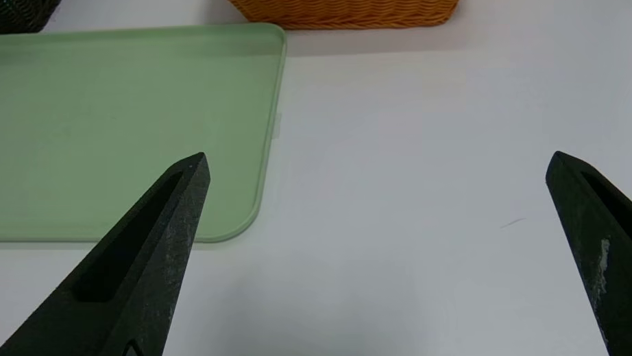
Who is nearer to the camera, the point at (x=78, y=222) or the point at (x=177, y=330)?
the point at (x=177, y=330)
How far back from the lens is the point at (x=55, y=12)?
22.6 inches
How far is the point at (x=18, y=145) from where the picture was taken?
17.3 inches
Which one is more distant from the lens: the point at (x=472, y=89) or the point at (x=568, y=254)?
the point at (x=472, y=89)
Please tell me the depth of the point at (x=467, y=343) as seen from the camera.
11.2 inches
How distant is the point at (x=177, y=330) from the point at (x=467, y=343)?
7.8 inches
